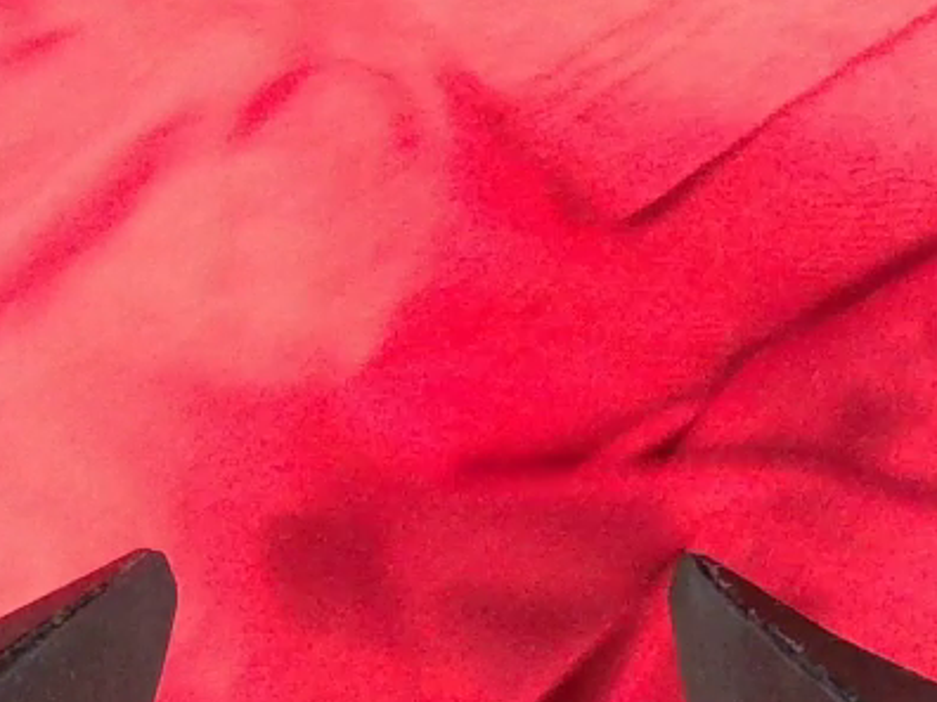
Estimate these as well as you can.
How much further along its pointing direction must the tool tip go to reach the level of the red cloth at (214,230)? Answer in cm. About 6.0 cm, forward only.
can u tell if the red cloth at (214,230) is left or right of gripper The red cloth at (214,230)? left.
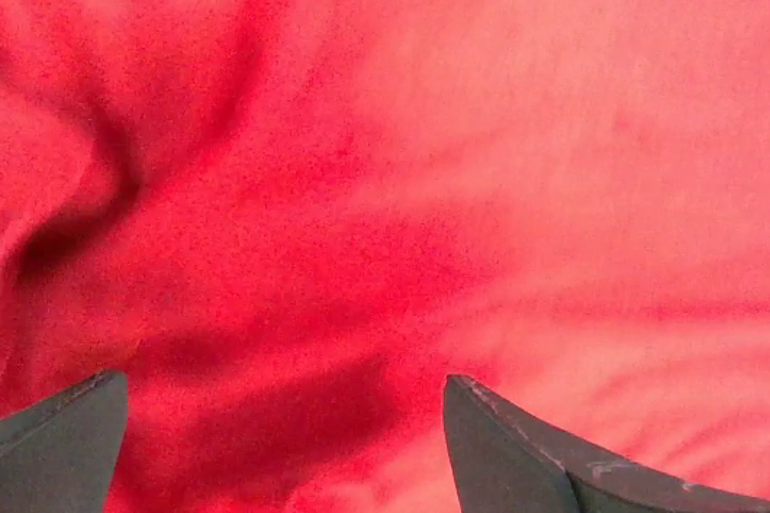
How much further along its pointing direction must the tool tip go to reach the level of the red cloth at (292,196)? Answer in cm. About 4.2 cm, forward only.
